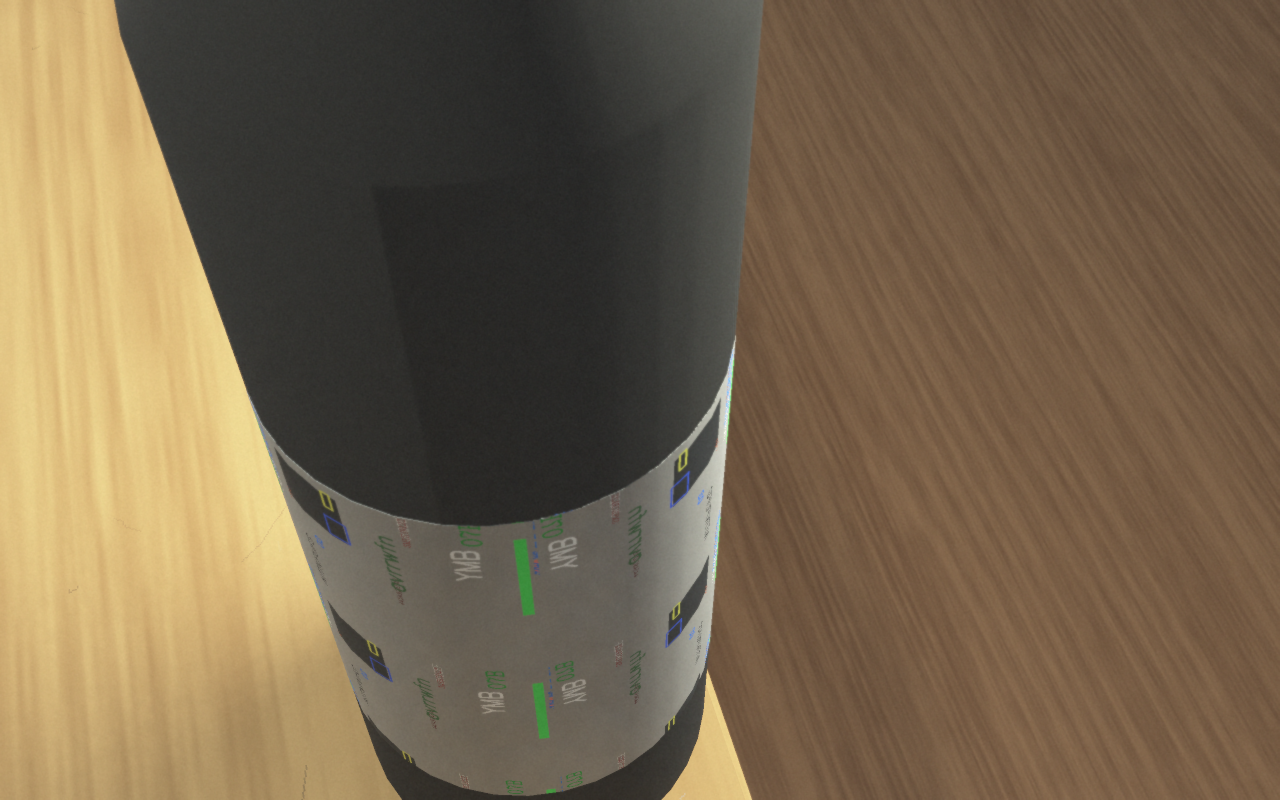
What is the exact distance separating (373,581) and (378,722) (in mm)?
80

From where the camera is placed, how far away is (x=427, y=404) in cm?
21.2

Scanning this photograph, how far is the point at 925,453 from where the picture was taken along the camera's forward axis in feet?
4.648

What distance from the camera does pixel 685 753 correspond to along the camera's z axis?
14.54 inches

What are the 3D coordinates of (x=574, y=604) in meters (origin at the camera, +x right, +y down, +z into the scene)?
(-0.012, 0.037, 0.266)

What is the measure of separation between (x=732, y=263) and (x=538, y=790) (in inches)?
5.93

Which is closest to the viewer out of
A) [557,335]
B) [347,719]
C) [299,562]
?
[557,335]

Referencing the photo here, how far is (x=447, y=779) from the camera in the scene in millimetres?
332

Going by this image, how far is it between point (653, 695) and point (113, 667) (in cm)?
16.2

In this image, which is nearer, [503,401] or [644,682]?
[503,401]

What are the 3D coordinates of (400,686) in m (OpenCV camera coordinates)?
(-0.048, 0.058, 0.299)

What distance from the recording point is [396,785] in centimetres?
36.6

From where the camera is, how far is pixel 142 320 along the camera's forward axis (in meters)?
0.464

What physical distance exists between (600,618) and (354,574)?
0.046 m

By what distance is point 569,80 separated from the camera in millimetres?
175

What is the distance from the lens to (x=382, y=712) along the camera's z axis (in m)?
0.322

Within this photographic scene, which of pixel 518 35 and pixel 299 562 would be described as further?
pixel 299 562

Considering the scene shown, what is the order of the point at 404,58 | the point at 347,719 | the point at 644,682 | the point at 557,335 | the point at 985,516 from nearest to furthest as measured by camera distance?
the point at 404,58
the point at 557,335
the point at 644,682
the point at 347,719
the point at 985,516

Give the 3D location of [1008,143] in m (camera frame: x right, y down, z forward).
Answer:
(0.414, -0.288, 1.666)

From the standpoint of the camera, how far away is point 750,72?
202 mm

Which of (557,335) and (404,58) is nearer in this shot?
(404,58)

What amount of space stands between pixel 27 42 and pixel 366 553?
37.2 centimetres

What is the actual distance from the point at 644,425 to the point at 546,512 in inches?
0.86
